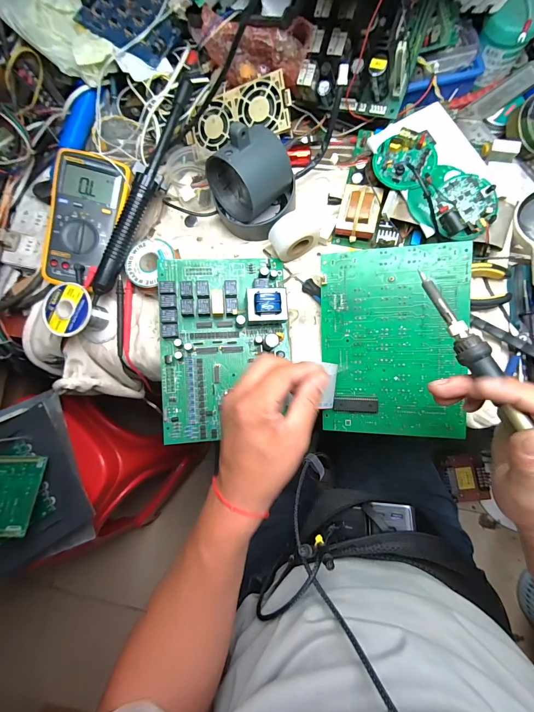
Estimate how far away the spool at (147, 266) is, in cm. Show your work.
Edge pixels: (164, 240), (134, 285)
Physical span ~ 7.1 cm
Span in pixels = sqrt((164 - 134)**2 + (285 - 240)**2) = 54 px
Focal length ~ 310 px
Distance = focal length * physical span / span in pixels = 310 * 7.1 / 54 = 40.8 cm
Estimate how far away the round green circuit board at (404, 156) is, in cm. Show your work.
Edge pixels: (371, 159), (437, 159)
Physical span ~ 7.8 cm
Span in pixels = 437 - 371 = 66 px
Distance = focal length * physical span / span in pixels = 310 * 7.8 / 66 = 36.6 cm
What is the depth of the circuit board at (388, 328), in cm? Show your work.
Edge pixels: (399, 246), (399, 435)
Physical span ~ 22.0 cm
Span in pixels = 435 - 246 = 189 px
Distance = focal length * physical span / span in pixels = 310 * 22.0 / 189 = 36.1 cm
